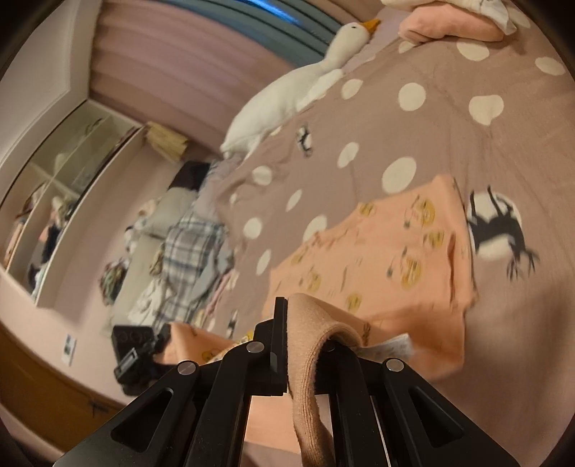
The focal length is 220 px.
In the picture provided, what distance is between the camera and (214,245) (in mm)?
1110

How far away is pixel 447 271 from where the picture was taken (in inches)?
6.44

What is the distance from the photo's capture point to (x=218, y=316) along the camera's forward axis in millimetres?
666

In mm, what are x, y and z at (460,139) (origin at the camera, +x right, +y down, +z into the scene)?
(221, -137, 192)

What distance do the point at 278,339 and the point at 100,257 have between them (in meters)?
1.740

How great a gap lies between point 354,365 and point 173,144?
74.46 inches

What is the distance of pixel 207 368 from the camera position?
0.238 feet

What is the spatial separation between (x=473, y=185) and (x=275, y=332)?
236 millimetres

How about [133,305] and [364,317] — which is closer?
[364,317]

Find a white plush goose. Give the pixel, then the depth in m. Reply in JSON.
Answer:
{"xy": [288, 97], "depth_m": 0.610}

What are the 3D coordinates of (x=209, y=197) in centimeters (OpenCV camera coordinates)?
(-41.3, -26.3, 111.7)

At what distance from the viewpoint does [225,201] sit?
0.816 m

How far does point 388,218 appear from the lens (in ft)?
0.853

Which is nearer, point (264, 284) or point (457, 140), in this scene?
point (457, 140)

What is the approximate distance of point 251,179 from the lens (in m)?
0.688

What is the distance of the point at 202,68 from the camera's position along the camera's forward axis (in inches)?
39.57

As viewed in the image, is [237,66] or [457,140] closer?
[457,140]

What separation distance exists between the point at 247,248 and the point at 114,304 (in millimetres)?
1097
